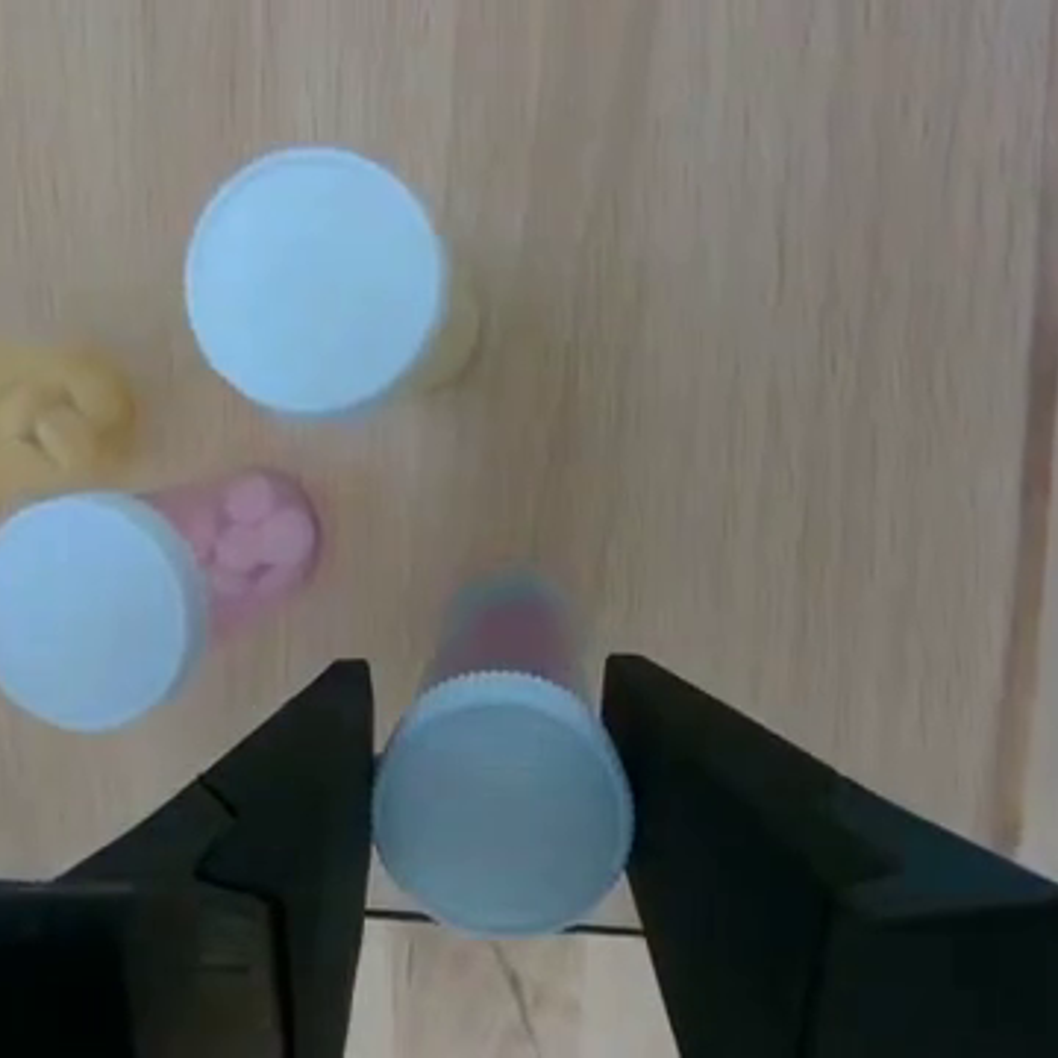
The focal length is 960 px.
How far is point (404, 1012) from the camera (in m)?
0.222
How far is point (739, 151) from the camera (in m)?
0.141
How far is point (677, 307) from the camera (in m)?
0.146
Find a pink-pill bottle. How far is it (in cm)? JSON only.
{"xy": [124, 574], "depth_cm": 10.1}
